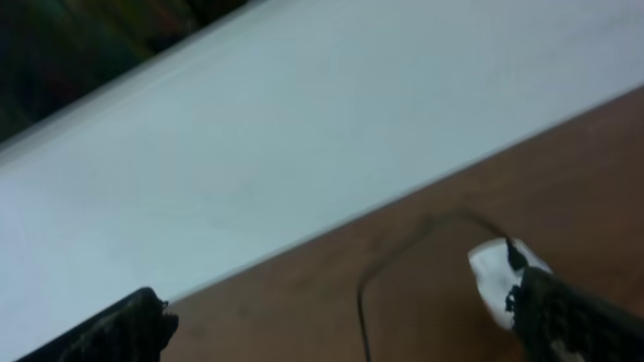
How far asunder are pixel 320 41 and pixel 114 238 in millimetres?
479

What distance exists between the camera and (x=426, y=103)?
1.840 ft

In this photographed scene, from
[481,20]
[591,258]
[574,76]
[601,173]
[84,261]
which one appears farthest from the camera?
[84,261]

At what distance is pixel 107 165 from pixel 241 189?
0.208 metres

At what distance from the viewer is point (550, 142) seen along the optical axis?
569 mm

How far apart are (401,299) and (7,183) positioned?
0.618 meters

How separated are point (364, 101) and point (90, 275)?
0.579 m

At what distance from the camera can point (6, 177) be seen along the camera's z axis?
54.7cm

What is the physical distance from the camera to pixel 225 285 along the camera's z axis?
2.169 ft

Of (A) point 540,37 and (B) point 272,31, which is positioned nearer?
(B) point 272,31

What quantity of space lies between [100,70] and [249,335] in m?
0.436

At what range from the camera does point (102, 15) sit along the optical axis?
1.517ft

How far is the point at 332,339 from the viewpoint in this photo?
1.510ft

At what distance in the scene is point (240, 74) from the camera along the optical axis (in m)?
0.509

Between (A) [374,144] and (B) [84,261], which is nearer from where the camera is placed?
(A) [374,144]

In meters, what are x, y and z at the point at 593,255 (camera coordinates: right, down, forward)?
(0.305, 0.084, 0.390)

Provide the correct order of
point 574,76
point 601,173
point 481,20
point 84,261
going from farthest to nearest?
point 84,261 → point 574,76 → point 481,20 → point 601,173

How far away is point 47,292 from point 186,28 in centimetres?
55.4

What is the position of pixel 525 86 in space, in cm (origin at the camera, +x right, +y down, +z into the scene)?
(33.2, -15.4, 56.8)

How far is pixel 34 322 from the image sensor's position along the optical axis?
0.688m

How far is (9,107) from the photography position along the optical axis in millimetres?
503

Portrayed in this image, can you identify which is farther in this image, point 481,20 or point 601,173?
point 481,20

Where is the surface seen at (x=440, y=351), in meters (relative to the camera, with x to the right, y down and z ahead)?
(0.130, 0.187, 0.384)
